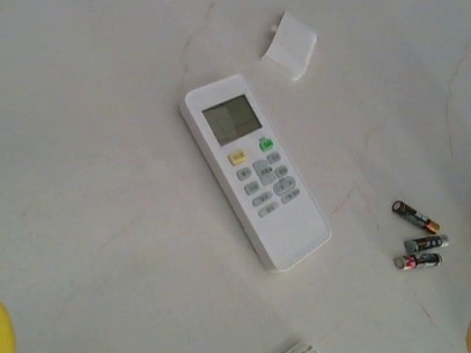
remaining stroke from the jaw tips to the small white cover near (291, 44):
12 inches.
